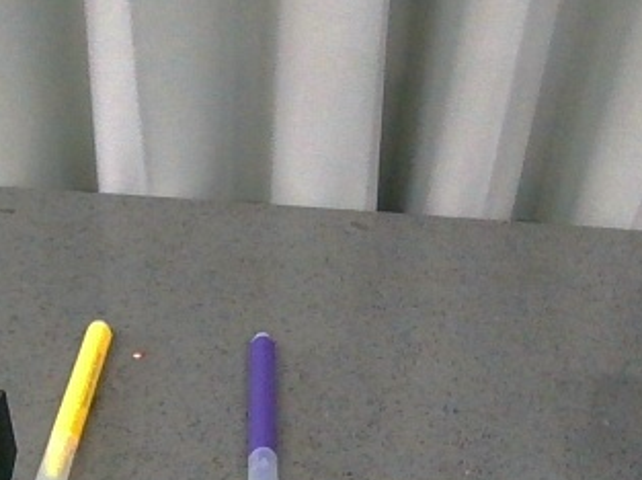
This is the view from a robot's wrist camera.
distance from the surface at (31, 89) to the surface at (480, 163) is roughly 14 in
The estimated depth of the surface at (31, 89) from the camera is 26 in.
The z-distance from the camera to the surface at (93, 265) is 23 in.
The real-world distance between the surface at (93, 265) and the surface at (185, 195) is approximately 5 in.
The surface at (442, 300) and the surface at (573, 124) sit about 9 in from each other.
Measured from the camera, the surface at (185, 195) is 27 in away.
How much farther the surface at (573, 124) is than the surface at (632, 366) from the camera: 6 in.
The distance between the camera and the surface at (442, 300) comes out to 23 in.
